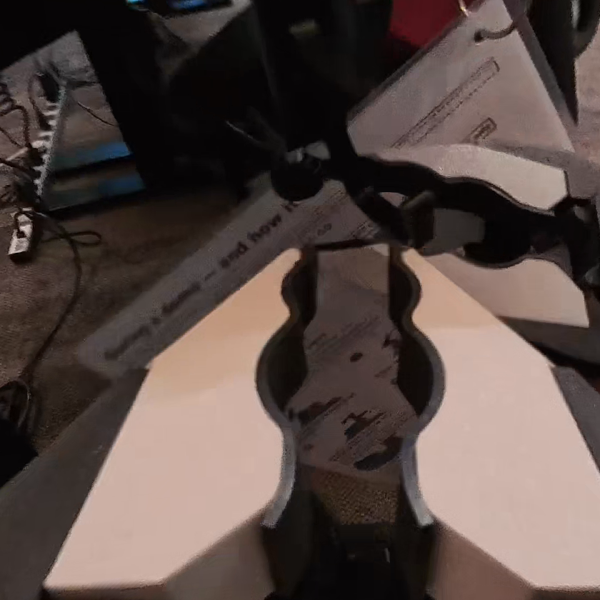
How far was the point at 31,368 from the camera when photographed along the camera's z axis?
109.6 cm

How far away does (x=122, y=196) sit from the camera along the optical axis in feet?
4.613

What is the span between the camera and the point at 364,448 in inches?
19.52

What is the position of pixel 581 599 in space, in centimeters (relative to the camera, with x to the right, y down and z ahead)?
(3.1, 3.3, 5.9)

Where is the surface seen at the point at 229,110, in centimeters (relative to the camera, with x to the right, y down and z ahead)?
(-8.2, -23.3, 73.1)

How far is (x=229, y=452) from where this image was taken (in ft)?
0.266

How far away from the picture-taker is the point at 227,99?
2.357 feet

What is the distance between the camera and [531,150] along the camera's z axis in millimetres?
230

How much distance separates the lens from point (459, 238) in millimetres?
240

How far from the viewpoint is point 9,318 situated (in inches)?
47.27

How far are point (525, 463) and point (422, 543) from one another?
18 millimetres

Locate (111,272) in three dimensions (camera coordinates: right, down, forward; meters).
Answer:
(-0.383, -0.054, 1.251)

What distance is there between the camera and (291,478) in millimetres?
76
